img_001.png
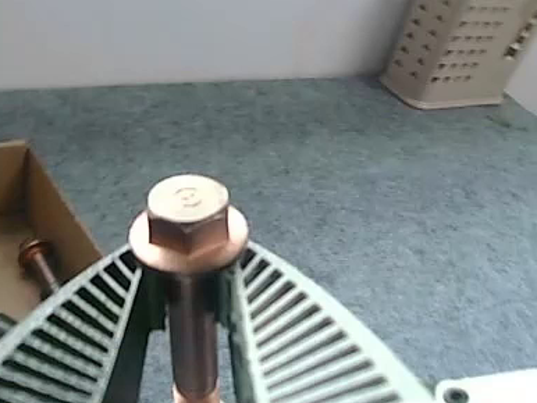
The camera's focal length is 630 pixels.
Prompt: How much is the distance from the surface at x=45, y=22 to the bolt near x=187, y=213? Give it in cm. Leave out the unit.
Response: 41.7

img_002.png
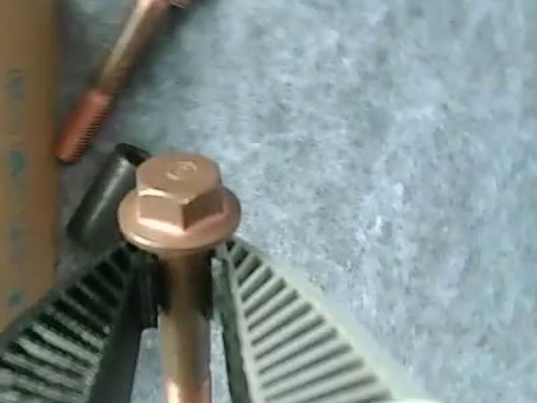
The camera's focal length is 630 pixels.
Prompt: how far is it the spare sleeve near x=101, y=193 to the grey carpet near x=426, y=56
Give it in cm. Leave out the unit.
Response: 10.4

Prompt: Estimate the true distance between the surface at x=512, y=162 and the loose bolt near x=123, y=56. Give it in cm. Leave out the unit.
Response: 11.5

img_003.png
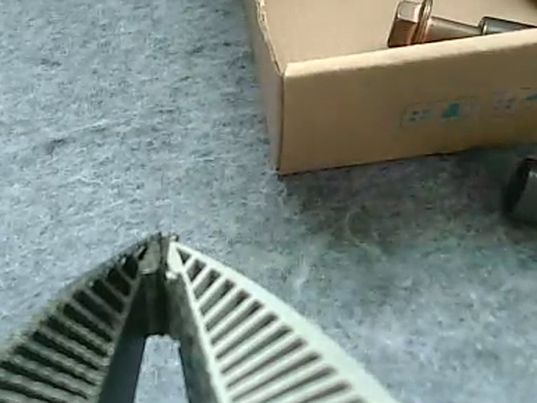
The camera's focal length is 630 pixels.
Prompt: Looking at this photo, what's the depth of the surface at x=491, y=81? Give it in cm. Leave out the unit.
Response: 16.0

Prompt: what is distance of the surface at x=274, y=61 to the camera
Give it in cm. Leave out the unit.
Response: 14.9

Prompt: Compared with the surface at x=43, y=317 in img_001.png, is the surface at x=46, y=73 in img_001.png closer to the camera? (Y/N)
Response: N.

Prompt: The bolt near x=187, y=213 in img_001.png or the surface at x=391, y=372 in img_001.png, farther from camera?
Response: bolt near x=187, y=213 in img_001.png

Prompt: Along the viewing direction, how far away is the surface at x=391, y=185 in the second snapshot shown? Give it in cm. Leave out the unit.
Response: 18.7

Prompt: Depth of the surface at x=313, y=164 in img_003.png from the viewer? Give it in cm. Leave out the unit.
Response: 18.9

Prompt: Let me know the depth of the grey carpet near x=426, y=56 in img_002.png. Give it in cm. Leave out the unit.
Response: 17.6

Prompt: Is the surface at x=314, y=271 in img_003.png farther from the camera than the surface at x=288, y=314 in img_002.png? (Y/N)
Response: Y.

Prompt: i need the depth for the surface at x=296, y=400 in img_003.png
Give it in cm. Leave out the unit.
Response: 8.7

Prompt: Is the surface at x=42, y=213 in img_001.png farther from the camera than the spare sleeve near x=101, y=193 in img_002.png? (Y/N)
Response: Y.

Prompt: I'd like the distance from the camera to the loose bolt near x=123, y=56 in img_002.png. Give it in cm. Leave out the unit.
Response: 18.5

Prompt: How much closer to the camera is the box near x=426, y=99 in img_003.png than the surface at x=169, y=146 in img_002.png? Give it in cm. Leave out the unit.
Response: 3.7

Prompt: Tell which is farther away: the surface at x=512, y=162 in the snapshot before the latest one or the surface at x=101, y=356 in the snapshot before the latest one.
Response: surface at x=512, y=162 in the snapshot before the latest one

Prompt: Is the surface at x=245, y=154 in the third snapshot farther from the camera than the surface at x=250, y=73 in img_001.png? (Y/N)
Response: N.

